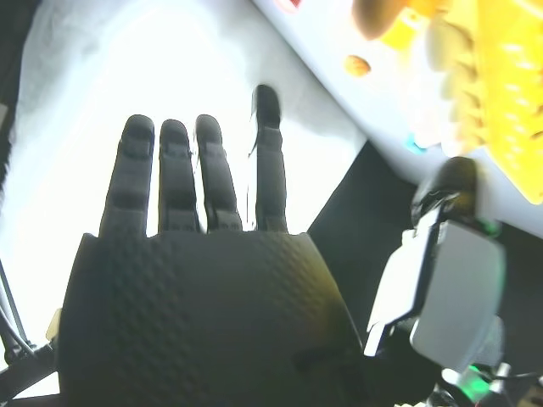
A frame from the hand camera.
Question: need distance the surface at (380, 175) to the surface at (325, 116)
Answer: 294 millimetres

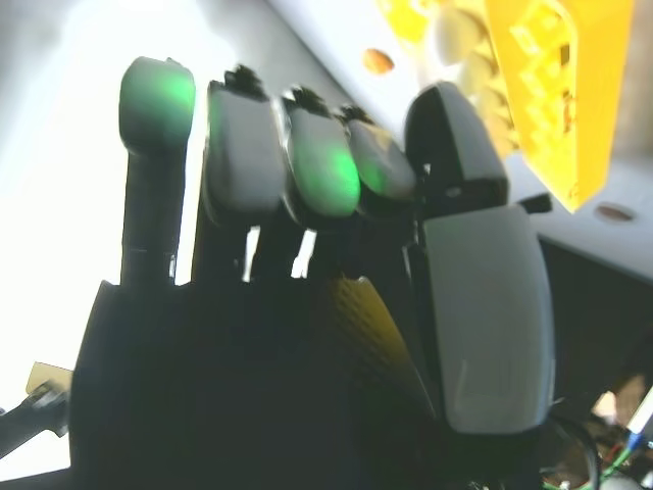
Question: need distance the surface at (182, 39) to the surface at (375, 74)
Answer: 269 millimetres

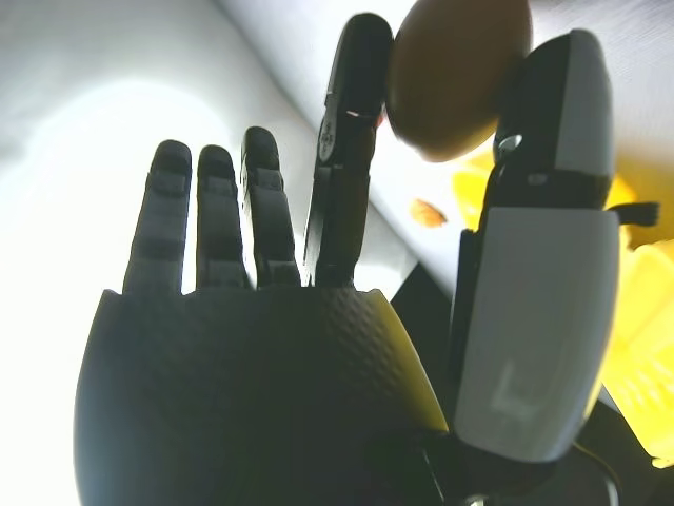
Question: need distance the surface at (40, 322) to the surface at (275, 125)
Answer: 337 millimetres

